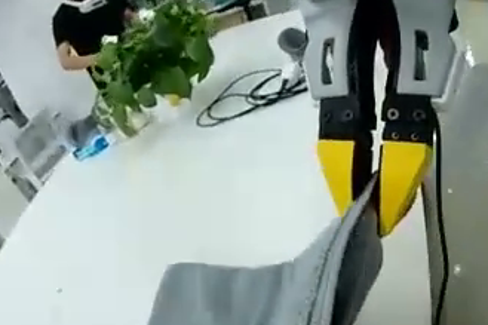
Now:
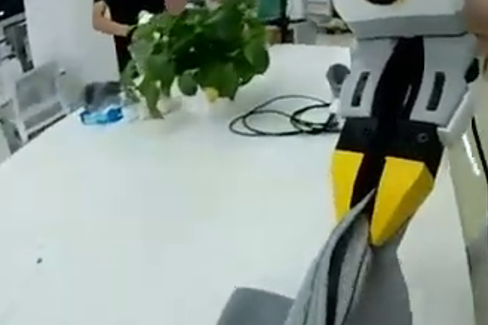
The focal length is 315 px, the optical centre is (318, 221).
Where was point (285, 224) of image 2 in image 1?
[242, 198]
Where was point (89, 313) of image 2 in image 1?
[100, 318]
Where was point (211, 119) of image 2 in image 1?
[180, 120]
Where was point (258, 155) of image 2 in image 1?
[225, 141]
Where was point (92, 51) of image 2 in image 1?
[74, 87]
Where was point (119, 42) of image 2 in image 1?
[93, 73]
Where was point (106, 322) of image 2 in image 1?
[112, 321]
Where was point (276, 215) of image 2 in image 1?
[234, 192]
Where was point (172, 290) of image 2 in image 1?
[156, 281]
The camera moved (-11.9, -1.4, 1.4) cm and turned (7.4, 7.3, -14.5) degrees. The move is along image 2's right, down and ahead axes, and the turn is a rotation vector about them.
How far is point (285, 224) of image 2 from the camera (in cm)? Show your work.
Same point in image 1: (242, 198)
Lens distortion: small
Corrected for the turn = (242, 198) rotated by (-7.4, -7.3, 14.5) degrees = (202, 214)
Parallax in x = 202 - 285 = -83 px
Pixels from centre = 202 - 318 = -116 px
Depth = (focal length * move right - pixels from centre * move ahead) / parallax = (315 * (-11.9) - (-116) * 1.4) / (-83) = (-3748.5 - (-162.4)) / (-83) = -3586.1 / (-83) = 43.2 cm
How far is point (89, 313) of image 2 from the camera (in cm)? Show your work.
Same point in image 1: (100, 318)
Lens distortion: too large to triangulate
Estimated depth: about 28.4 cm
